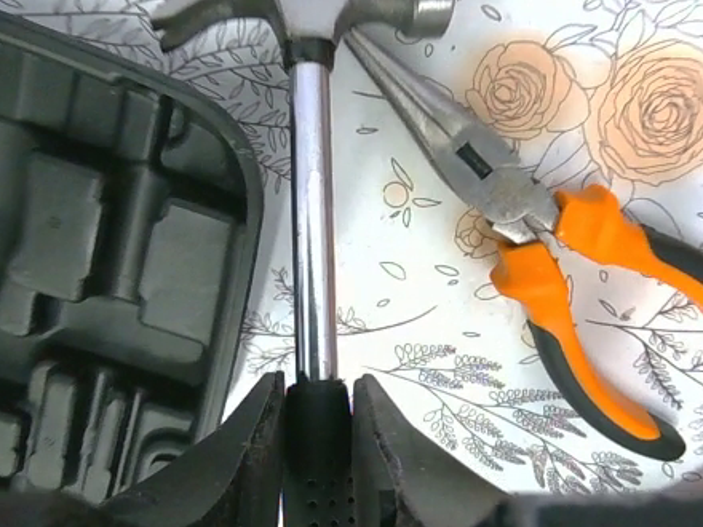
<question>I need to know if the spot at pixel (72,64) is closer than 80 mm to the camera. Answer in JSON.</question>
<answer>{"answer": false}</answer>
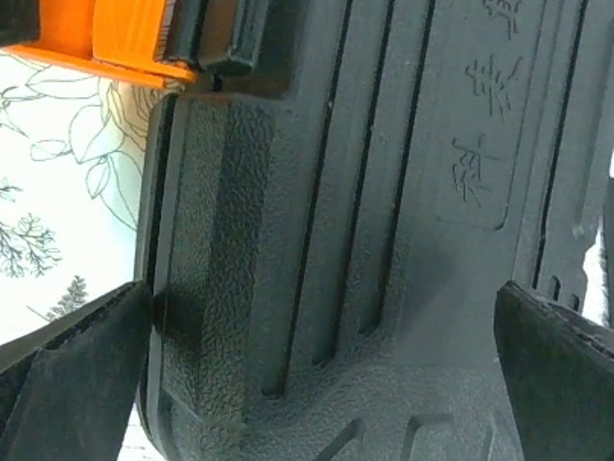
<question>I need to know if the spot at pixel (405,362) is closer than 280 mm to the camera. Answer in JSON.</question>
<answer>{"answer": true}</answer>
